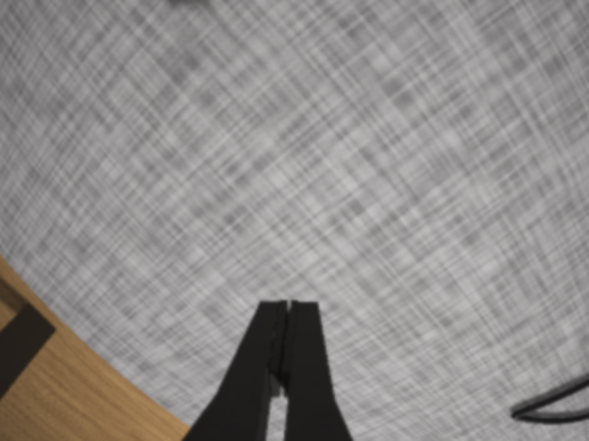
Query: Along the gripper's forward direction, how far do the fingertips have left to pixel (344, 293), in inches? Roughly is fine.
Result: 2 in from the fingertips.
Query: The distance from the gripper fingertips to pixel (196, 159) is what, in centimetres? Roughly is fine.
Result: Something like 8 cm.
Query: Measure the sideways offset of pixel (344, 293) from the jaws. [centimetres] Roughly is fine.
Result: Something like 2 cm to the right.
